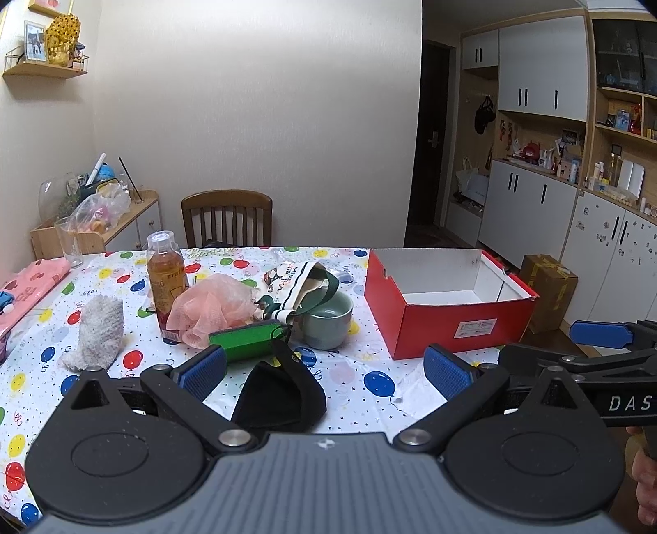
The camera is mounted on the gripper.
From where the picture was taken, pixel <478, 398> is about 7.4 centimeters away.
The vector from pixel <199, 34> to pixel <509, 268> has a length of 279.0 centimeters.
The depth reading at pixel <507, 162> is 215.5 centimeters.
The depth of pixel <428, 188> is 317.3 centimeters.
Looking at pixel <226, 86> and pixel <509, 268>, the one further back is pixel <509, 268>.
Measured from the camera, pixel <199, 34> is 98.5 centimeters away.
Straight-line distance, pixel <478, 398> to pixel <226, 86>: 146.5 centimeters.
